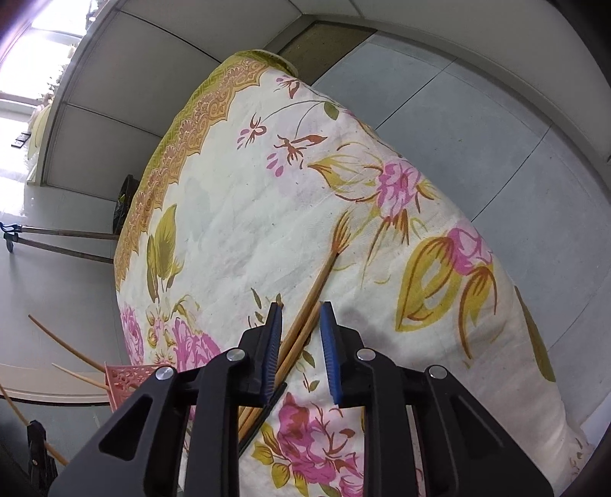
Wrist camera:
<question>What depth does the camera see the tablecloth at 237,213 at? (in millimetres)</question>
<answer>208</answer>
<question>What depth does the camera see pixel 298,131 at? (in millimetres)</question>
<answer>178</answer>
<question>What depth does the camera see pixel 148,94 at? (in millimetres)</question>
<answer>602</answer>
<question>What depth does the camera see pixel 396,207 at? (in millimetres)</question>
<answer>125</answer>
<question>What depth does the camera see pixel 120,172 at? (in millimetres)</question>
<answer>778</answer>
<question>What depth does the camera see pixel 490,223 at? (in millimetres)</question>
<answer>317</answer>
